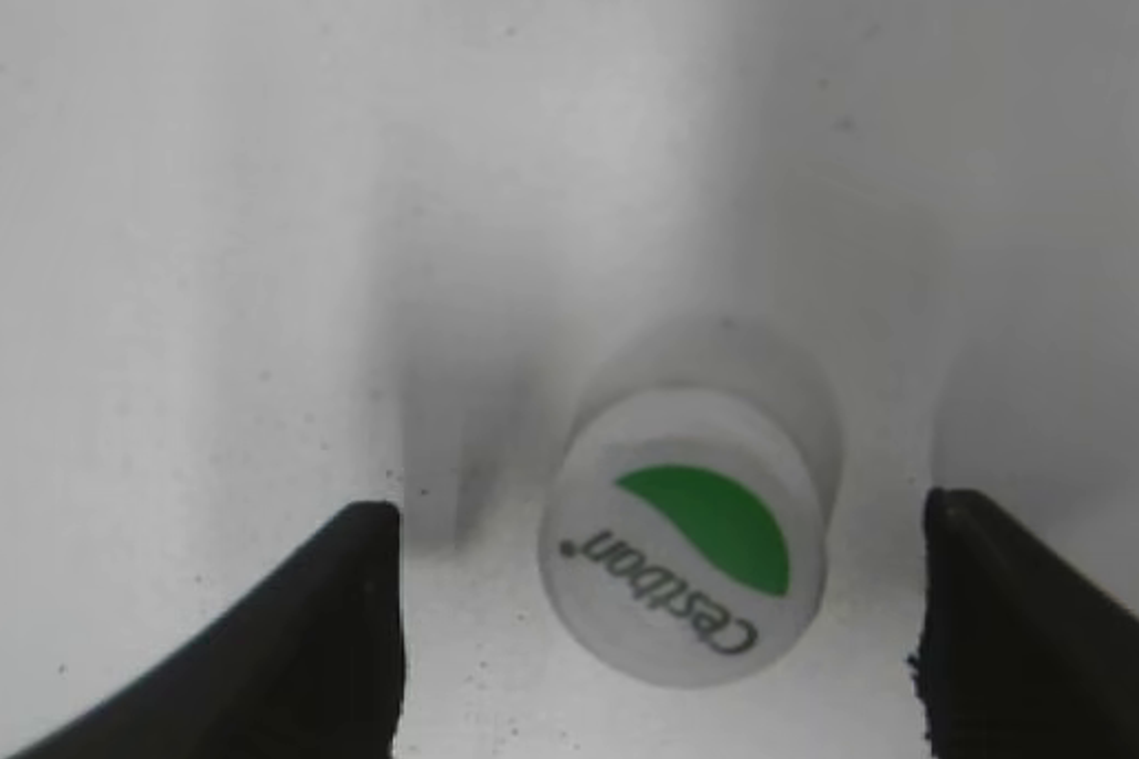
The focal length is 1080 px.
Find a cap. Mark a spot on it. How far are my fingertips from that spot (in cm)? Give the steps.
Where the fingertips would meet: pixel (663, 583), depth ≈ 12.1 cm
Cap: pixel (683, 530), depth ≈ 10.9 cm
Ahead = object depth − fingertip depth = 10.9 − 12.1 = -1.2 cm
Right of the fingertips ≈ 0.2 cm
Down from the fingertips ≈ -0.8 cm
Straight-line distance = √(ahead² + right² + down²) = √((-1.2)² + 0.2² + (-0.8)²) = 1.5 cm
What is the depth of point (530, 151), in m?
0.113
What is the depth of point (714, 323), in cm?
11.6
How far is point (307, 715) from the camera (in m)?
0.092
